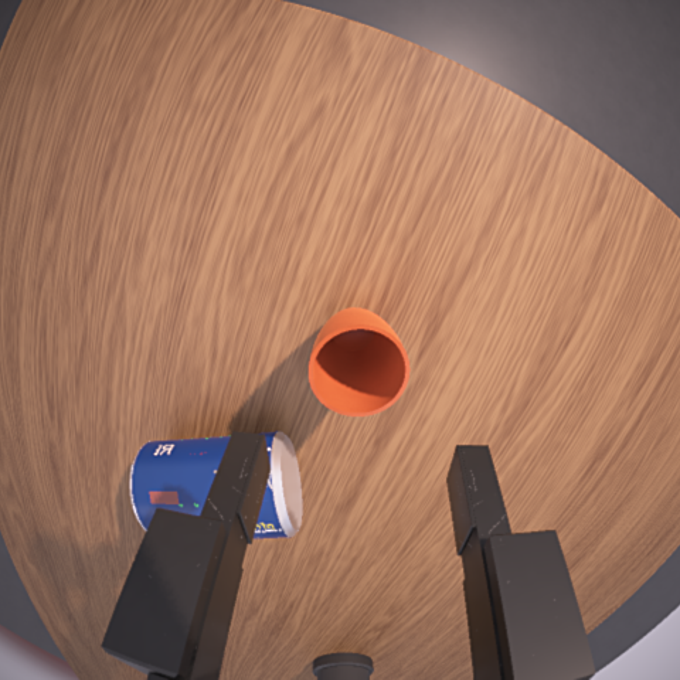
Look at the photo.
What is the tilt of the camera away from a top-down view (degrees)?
Roughly 20 degrees.
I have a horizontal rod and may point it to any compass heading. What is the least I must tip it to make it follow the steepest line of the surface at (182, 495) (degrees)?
Roughly 35 degrees.
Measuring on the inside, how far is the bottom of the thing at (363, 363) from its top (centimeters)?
Roughly 6.3 cm.
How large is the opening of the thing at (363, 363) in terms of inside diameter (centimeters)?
Roughly 4.6 cm.
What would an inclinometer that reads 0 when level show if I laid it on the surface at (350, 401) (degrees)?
Roughly 87 degrees.
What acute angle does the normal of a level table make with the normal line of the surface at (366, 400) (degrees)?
Roughly 87 degrees.
